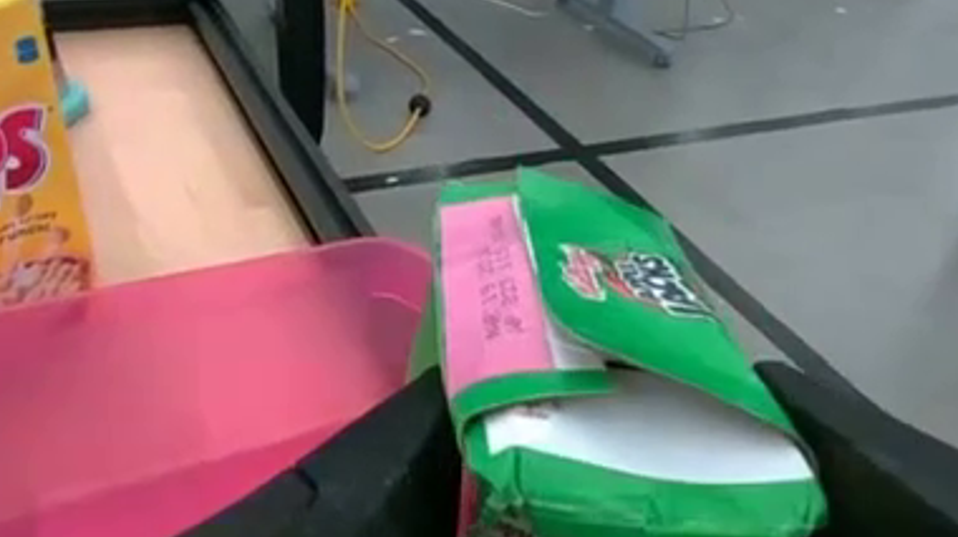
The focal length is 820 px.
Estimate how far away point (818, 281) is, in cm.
196.0
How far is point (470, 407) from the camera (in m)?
0.084
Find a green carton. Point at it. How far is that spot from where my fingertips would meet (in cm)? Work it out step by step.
Where the fingertips would meet: pixel (603, 397), depth ≈ 10.9 cm
Green carton: pixel (598, 404), depth ≈ 8.5 cm
Forward = object depth - fingertip depth = 8.5 - 10.9 = -2.4 cm
Right of the fingertips ≈ -0.3 cm
Down from the fingertips ≈ -0.3 cm
Straight-line distance = sqrt(forward^2 + right^2 + down^2) = sqrt((-2.4)^2 + (-0.3)^2 + (-0.3)^2) = 2.4 cm
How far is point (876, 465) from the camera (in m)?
0.075
